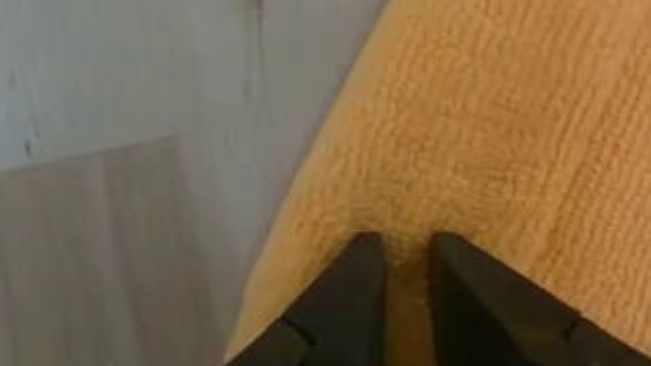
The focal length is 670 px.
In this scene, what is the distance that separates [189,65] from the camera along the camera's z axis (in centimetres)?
11.7

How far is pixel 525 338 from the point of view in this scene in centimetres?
6.9

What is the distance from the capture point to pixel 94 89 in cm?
11.5

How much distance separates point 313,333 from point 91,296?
5.5 cm

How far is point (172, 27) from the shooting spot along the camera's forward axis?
117mm

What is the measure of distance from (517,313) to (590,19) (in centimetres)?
6.4

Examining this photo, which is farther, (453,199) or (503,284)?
(453,199)

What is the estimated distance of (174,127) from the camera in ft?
0.38

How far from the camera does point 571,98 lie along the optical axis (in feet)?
0.38

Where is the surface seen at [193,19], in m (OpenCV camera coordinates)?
(-0.023, -0.029, 0.117)

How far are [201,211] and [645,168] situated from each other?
3.04 inches

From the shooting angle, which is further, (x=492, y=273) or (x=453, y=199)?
(x=453, y=199)

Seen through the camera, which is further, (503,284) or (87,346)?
(87,346)

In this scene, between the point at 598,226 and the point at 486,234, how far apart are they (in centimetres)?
2.0

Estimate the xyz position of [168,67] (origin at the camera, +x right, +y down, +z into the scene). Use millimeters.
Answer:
(-27, -20, 116)

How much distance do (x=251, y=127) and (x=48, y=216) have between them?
0.120ft

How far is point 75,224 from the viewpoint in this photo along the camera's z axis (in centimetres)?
11.3

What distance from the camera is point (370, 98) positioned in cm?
11.3

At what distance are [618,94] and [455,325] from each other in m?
0.06

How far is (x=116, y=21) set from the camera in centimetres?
11.6

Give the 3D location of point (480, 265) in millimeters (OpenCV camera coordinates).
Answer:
(21, 11, 91)
